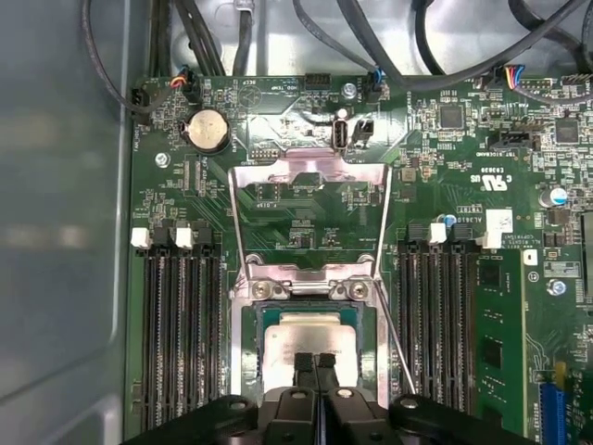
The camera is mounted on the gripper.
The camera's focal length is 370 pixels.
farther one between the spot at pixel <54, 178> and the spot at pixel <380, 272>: spot at pixel <380, 272>
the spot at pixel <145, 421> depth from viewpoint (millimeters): 176
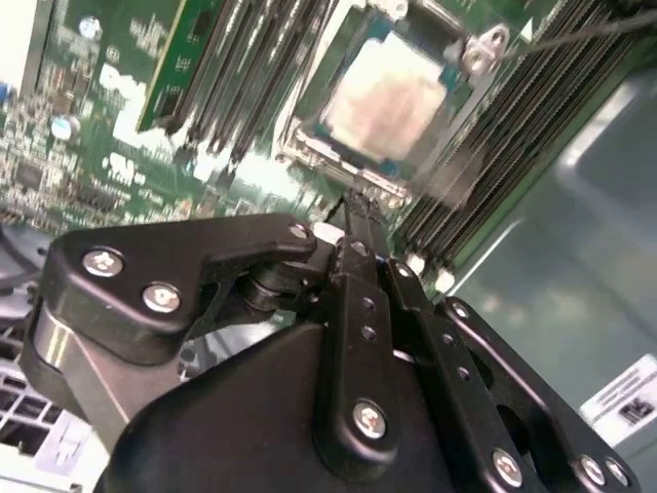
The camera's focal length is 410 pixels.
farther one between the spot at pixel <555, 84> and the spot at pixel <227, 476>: spot at pixel <555, 84>
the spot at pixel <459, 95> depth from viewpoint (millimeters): 181
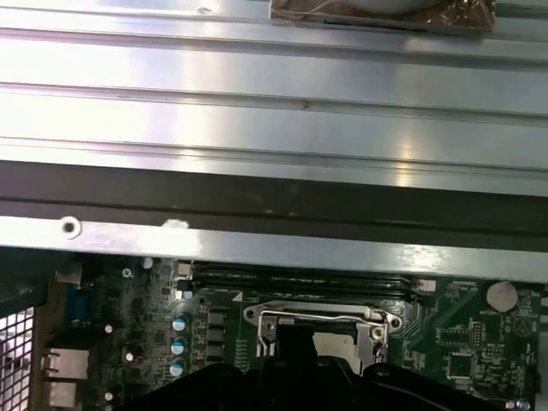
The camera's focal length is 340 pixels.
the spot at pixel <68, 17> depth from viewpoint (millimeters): 243
